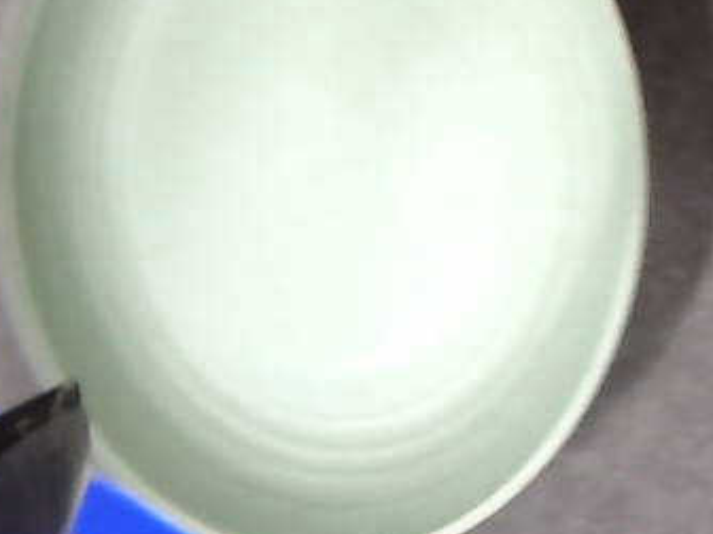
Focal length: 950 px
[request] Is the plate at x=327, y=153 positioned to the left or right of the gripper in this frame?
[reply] left
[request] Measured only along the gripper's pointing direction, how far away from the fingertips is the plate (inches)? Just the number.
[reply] 5.4
